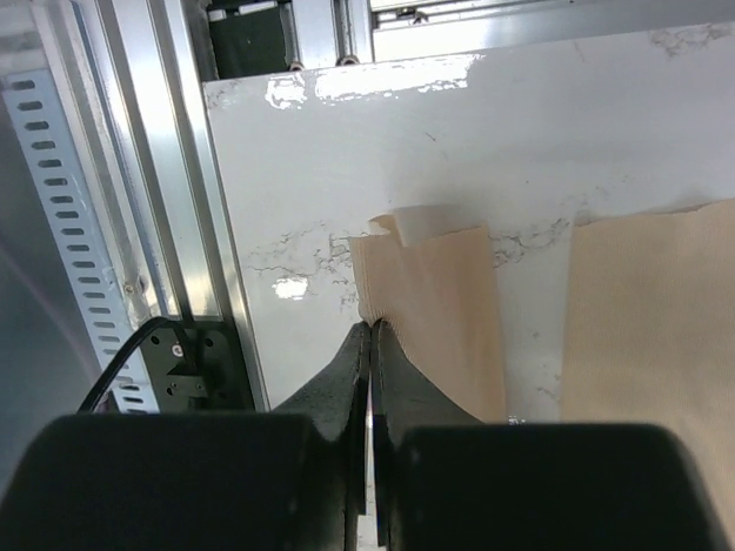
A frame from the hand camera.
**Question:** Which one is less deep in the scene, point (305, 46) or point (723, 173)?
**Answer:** point (723, 173)

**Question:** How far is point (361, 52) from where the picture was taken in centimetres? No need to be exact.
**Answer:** 23 centimeters

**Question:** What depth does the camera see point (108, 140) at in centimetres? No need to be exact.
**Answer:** 26 centimeters

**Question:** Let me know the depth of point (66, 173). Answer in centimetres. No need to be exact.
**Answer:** 28 centimeters

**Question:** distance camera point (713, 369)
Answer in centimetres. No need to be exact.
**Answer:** 23 centimeters

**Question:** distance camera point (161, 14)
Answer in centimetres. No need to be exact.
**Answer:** 23 centimeters

